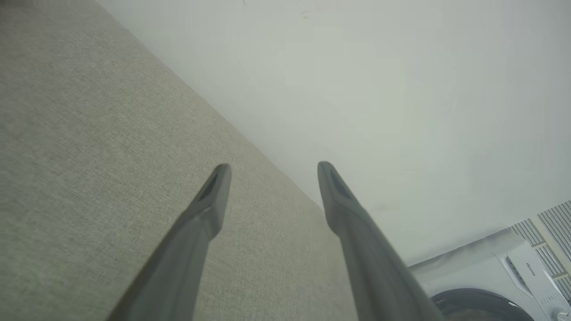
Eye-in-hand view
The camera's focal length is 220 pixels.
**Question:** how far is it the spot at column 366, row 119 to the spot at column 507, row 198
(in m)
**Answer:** About 0.77 meters

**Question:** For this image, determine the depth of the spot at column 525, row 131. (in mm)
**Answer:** About 694 millimeters

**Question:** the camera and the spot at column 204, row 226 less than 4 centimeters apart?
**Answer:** Nope

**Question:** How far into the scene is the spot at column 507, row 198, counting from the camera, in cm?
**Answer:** About 86 centimeters

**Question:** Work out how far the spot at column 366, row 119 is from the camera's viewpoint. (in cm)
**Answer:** About 64 centimeters

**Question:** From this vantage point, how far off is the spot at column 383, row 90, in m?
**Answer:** About 0.60 meters

